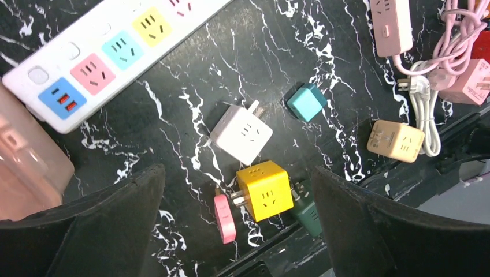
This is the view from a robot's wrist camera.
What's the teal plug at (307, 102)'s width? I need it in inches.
2.0 inches, roughly.
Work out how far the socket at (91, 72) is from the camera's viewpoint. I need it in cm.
It's 27.2 centimetres away.
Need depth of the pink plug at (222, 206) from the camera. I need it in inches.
12.9 inches or so.
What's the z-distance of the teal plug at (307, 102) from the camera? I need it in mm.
Around 364 millimetres.
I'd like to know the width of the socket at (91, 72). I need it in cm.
About 3.3 centimetres, judging by the image.
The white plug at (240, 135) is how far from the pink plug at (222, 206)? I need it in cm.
Just about 9.7 centimetres.
